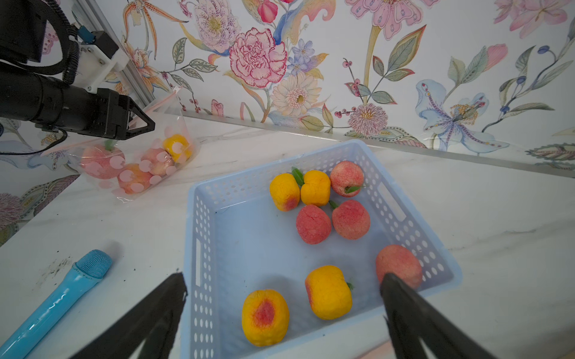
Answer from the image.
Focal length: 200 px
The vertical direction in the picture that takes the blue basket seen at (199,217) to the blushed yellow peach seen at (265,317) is down.
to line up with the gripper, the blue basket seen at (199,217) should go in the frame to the right.
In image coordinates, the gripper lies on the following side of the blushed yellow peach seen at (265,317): right.
